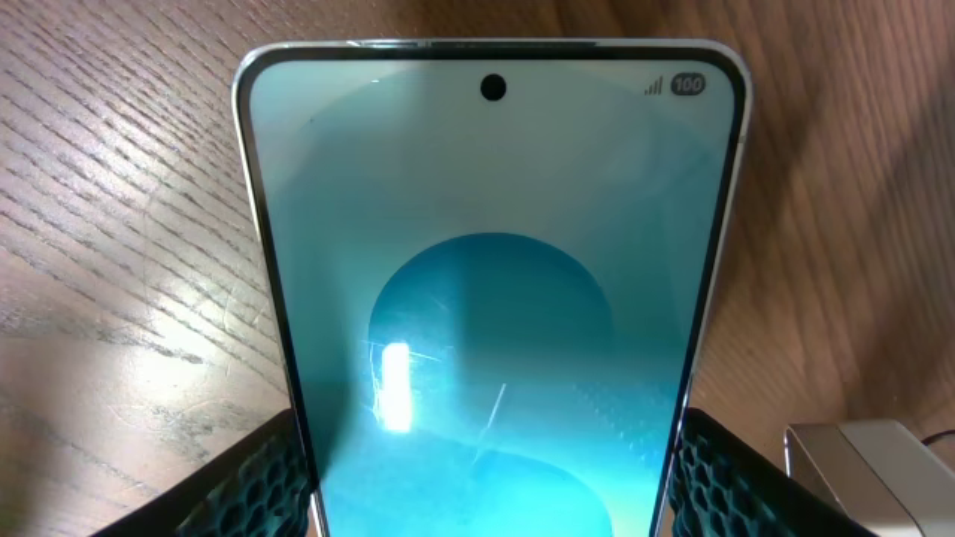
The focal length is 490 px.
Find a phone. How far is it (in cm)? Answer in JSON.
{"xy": [493, 178], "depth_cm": 6.8}
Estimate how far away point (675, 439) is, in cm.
8.9
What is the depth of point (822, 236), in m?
0.251
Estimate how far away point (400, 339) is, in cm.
7.9
